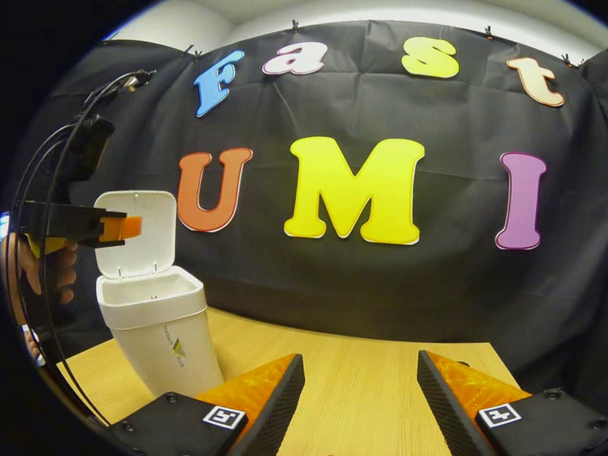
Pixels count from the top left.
Which is nearer to us in this shot, the surface at (474, 134) or the wooden table at (369, 402)?
A: the wooden table at (369, 402) B: the surface at (474, 134)
A
distance camera the surface at (565, 225)
A: 10.4 inches B: 14.9 inches
B
What distance separates the surface at (306, 357) from the camera?
A: 6.3 inches B: 22.0 inches C: 11.7 inches
B
please estimate depth for the surface at (312, 199)
A: 65.2 inches B: 41.1 inches C: 103.7 inches D: 25.8 inches
D
How far away from the viewer does the surface at (286, 150) sit?
A: 7.9 inches B: 12.0 inches C: 27.3 inches D: 18.1 inches
C
Let me know the depth of the surface at (551, 240).
A: 15.9 inches B: 9.3 inches C: 5.4 inches D: 27.4 inches
A
From where this photo was taken, how far away is the surface at (234, 227)?
A: 29.5 inches B: 14.9 inches
A
